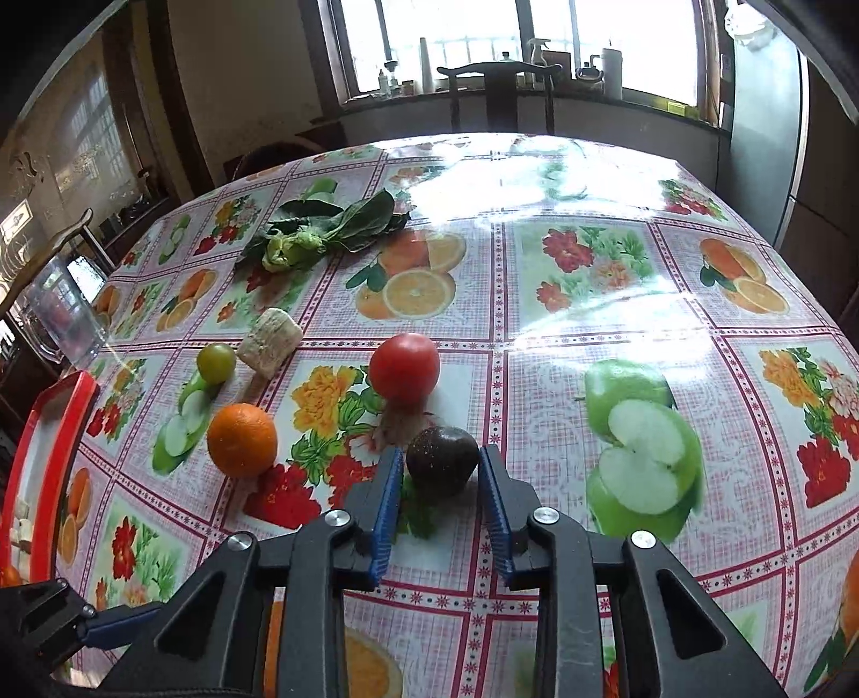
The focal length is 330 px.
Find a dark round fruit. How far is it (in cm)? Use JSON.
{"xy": [442, 458], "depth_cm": 11.5}
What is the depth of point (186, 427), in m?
0.161
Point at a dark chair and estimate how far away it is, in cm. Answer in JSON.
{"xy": [502, 89], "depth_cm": 87.8}
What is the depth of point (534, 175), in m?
0.260
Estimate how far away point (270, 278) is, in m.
0.247
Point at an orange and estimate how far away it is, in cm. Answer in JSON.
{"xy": [241, 440], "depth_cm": 12.1}
